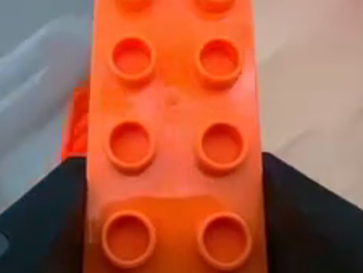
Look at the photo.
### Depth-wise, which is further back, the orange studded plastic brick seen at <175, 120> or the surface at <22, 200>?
The orange studded plastic brick seen at <175, 120> is further.

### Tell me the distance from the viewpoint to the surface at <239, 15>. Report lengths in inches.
That's 4.2 in.

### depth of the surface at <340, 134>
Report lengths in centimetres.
The camera is 30.9 cm from the surface at <340, 134>.

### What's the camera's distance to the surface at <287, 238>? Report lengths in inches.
Somewhere near 3.4 in.

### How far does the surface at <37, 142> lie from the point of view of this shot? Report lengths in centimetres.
About 34.1 cm.

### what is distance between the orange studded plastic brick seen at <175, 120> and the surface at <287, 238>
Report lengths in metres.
Roughly 0.030 m in a straight line.

